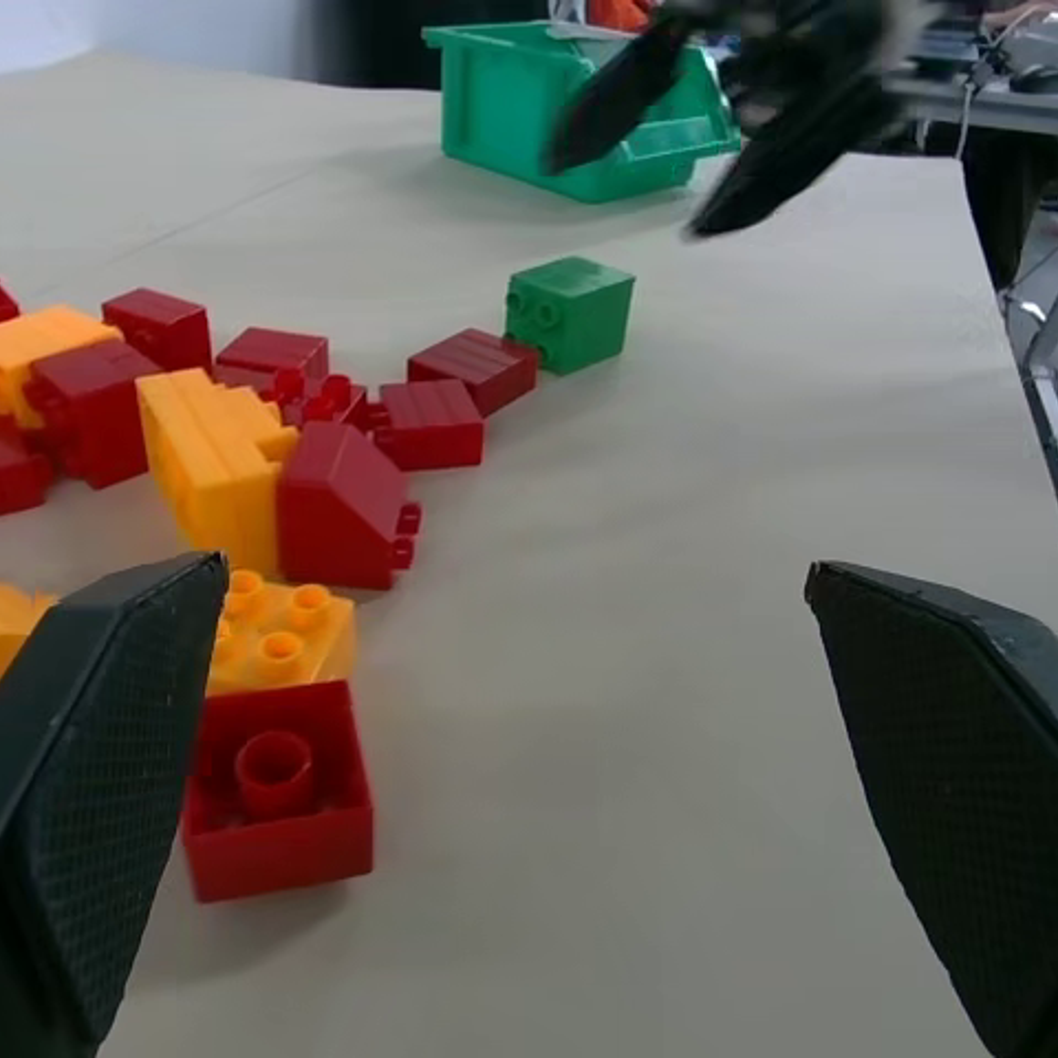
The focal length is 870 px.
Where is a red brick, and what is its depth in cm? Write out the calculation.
Location: (276, 785)
Edges: (254, 693), (288, 886)
Size in the image = √((288 - 254)² + (886 - 693)²) = 196 px
Actual size ≈ 3.1 cm
Depth = focal length × actual size / size in the image = 870 × 3.1 / 196 = 13.8 cm
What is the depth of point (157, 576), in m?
0.087
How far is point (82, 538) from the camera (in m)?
0.228
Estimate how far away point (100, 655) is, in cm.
7.0
